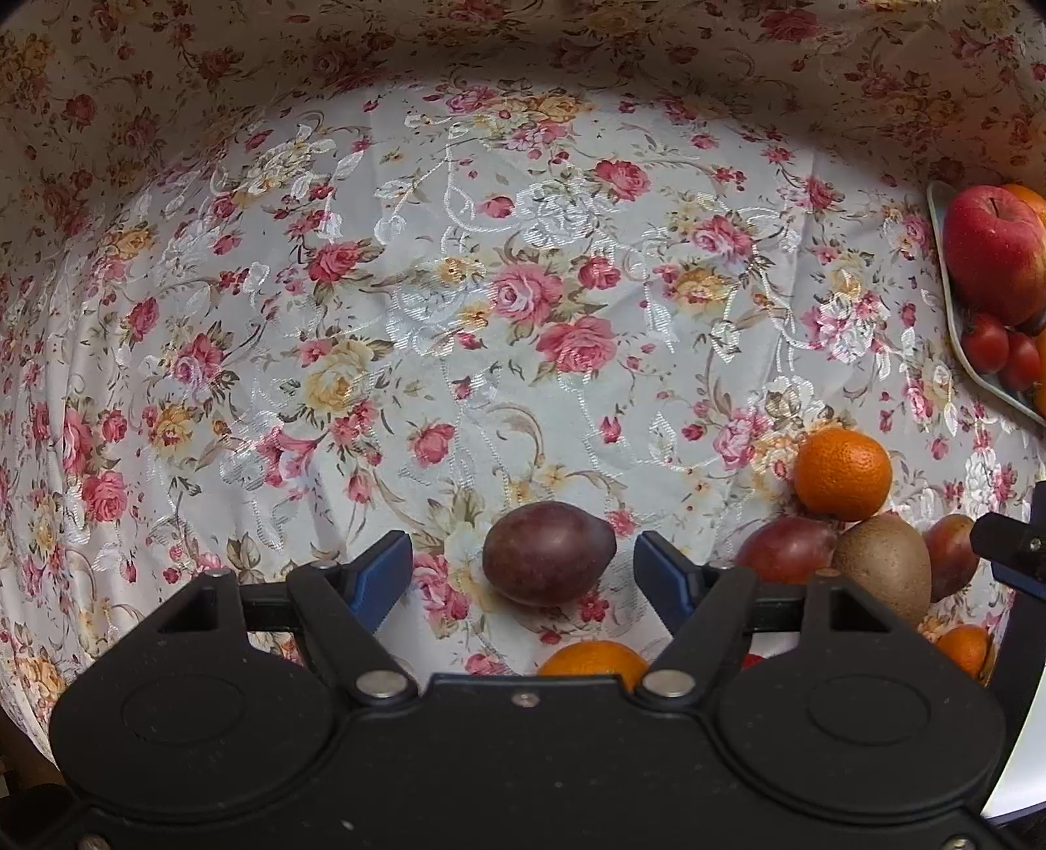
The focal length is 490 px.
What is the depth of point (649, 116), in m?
0.209
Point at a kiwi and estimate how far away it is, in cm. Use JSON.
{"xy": [880, 553], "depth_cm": 13.3}
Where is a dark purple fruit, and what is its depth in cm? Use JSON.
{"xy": [546, 553], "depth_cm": 14.0}
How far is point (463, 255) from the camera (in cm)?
18.9
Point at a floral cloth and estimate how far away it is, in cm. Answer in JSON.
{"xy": [339, 272], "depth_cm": 18.3}
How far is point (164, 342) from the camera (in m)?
0.180
